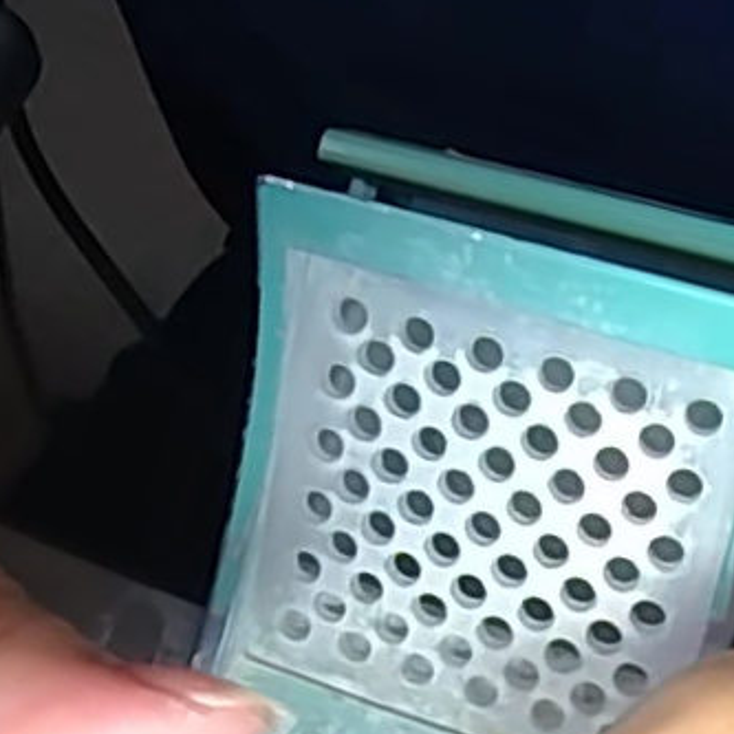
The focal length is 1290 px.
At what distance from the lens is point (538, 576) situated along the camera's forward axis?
182mm

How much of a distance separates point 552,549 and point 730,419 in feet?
0.104

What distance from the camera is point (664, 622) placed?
0.578 ft

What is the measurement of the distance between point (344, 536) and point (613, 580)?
4.0 centimetres

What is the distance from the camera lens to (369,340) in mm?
181

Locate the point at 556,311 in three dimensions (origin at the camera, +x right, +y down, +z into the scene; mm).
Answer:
(24, -7, 161)

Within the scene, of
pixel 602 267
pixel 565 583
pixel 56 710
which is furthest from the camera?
pixel 565 583

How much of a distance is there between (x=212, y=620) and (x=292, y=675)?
0.016 m

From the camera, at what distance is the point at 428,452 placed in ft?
0.600

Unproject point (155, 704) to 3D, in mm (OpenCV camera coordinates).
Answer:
(-18, 29, 113)

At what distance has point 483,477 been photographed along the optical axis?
0.591ft

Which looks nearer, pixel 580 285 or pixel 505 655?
pixel 580 285

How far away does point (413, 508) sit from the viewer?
185 millimetres

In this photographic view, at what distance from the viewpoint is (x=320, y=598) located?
0.642ft

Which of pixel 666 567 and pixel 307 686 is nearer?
pixel 666 567

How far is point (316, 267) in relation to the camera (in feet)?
0.591

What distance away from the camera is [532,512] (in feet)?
0.588

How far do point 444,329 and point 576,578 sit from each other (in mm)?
39

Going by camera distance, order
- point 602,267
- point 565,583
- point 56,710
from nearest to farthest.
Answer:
1. point 56,710
2. point 602,267
3. point 565,583

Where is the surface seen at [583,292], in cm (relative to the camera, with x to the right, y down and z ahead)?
(2.7, -0.9, 15.7)

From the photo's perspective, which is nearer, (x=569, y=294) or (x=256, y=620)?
(x=569, y=294)

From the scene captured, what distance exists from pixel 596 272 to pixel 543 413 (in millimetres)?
26

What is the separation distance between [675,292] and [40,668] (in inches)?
3.30
